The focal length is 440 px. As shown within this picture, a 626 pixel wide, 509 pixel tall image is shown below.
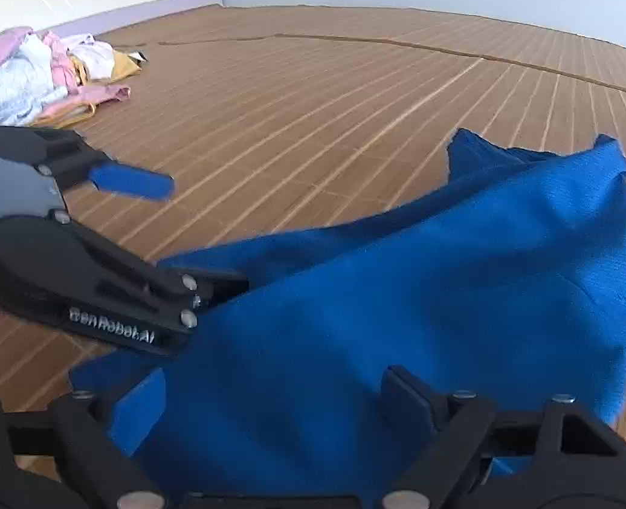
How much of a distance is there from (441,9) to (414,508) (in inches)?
69.52

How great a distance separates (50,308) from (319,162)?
25.4 centimetres

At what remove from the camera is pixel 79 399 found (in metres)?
0.082

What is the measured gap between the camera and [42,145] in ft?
0.560

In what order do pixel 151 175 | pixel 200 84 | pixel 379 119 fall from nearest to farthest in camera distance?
pixel 151 175
pixel 379 119
pixel 200 84

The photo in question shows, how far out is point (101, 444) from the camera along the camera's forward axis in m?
0.066

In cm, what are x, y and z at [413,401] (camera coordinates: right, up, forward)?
(2.4, -3.4, 10.1)

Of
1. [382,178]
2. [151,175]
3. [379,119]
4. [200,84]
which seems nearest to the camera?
[151,175]

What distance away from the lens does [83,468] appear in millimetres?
59

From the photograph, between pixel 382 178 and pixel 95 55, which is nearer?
pixel 382 178

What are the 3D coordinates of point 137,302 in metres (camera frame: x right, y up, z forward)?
(-0.052, -0.014, 0.126)

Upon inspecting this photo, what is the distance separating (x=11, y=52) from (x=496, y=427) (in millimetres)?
782

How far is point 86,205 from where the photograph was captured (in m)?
0.308

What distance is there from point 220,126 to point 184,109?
0.090m

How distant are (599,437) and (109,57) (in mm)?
789

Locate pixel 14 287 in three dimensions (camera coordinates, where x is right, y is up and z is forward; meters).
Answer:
(-0.076, -0.008, 0.097)

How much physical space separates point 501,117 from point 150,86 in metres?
0.466

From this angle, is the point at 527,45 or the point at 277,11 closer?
the point at 527,45

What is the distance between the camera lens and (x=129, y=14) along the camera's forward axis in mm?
1498

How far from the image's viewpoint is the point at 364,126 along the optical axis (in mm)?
387

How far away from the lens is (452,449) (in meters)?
0.071

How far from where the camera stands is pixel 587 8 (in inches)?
46.14

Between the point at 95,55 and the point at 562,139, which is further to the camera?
the point at 95,55
